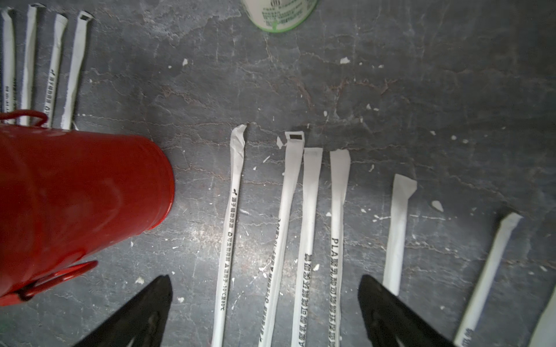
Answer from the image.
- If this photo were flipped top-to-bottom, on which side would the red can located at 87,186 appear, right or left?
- Left
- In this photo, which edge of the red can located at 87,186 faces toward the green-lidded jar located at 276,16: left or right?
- Right
